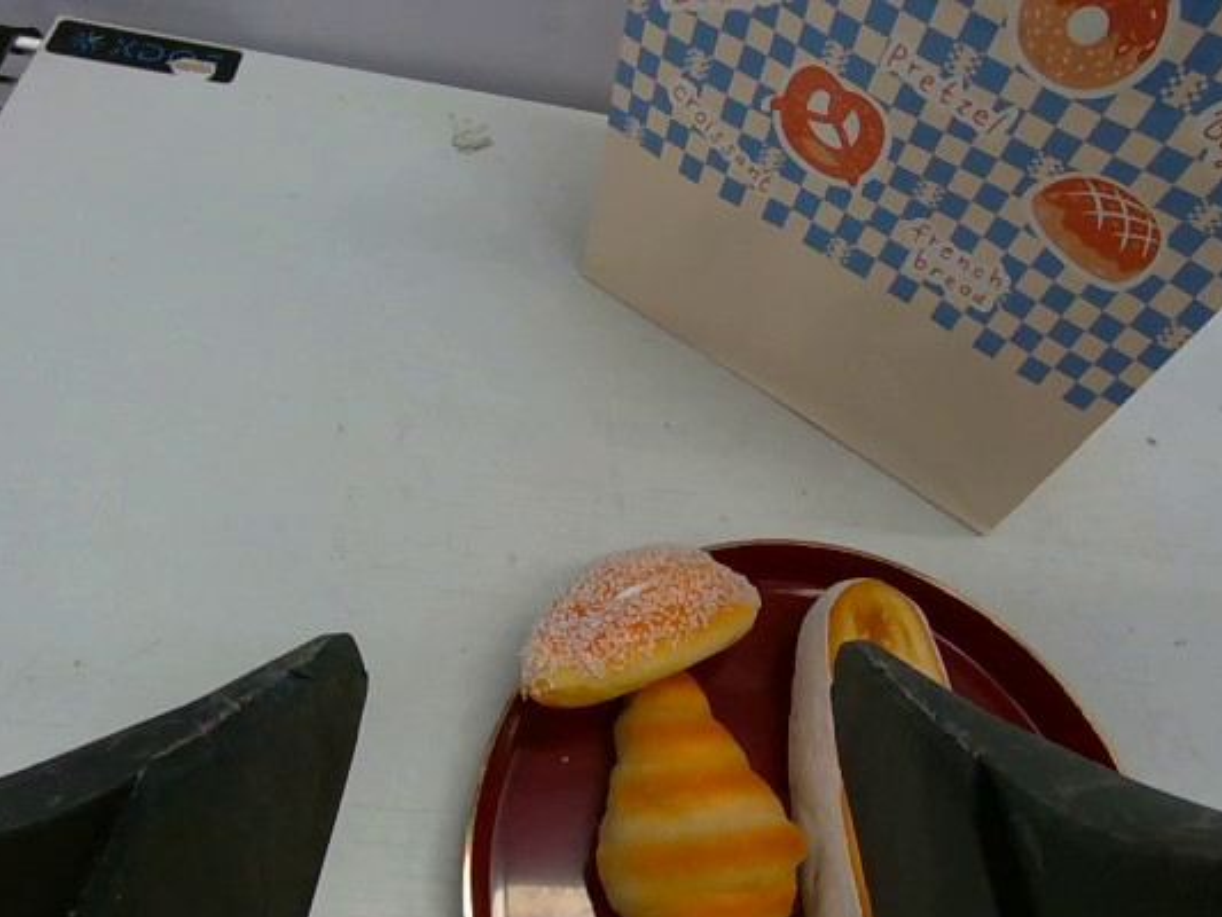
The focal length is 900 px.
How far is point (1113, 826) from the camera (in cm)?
7.2
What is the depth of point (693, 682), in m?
0.394
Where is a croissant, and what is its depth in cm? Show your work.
Position in the image: (700, 849)
Edges: (624, 916), (781, 808)
Size in pixels = sqrt((781 - 624)^2 + (916 - 808)^2) = 191 px
Physical size: about 7.3 cm
Depth = focal length * physical size / size in pixels = 900 * 7.3 / 191 = 34.4 cm
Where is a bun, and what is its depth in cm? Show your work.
Position in the image: (654, 608)
Edges: (524, 667), (733, 572)
Size in pixels = sqrt((733 - 524)^2 + (667 - 572)^2) = 230 px
Physical size: about 9.4 cm
Depth = focal length * physical size / size in pixels = 900 * 9.4 / 230 = 36.8 cm
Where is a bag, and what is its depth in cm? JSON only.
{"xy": [945, 218], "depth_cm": 38.4}
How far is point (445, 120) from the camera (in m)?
0.581
